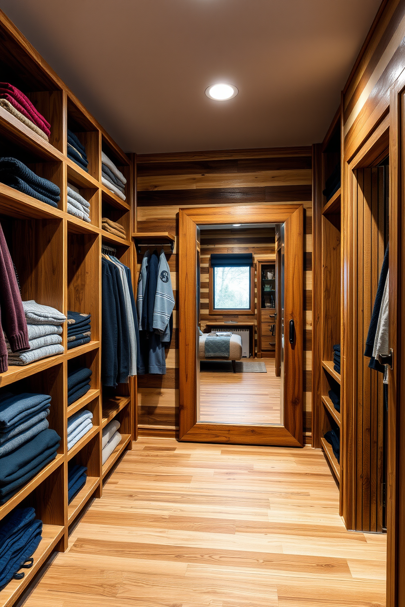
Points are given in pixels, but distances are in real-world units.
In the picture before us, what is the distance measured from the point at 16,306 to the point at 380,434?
1890 millimetres

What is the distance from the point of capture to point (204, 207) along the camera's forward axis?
10.6 ft

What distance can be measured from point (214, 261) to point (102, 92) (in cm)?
328

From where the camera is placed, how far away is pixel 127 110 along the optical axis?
2531 mm

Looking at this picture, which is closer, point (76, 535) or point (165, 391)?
point (76, 535)

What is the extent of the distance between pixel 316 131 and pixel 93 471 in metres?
2.88

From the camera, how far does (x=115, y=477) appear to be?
2.64 metres

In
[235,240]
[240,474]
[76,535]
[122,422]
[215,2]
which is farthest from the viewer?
[235,240]

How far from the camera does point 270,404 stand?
403 cm

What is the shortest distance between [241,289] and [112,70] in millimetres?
3656

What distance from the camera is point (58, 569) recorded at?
1.77 metres

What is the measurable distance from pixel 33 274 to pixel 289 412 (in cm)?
229

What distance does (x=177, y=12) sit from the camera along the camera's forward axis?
1621 mm

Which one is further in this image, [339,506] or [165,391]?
[165,391]

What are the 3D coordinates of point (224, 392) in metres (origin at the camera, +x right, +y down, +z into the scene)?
(0.26, 1.05, 4.41)

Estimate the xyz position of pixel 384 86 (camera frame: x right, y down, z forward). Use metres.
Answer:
(0.73, -0.87, 1.50)

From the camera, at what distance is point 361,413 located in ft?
6.61

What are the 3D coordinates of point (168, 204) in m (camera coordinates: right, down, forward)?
(-0.30, -0.88, 3.33)

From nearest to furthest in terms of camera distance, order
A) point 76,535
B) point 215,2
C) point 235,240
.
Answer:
point 215,2
point 76,535
point 235,240

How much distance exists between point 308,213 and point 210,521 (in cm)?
240

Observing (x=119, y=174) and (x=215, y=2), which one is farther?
(x=119, y=174)

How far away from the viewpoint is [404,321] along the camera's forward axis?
1292 mm

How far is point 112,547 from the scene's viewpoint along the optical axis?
1924 mm
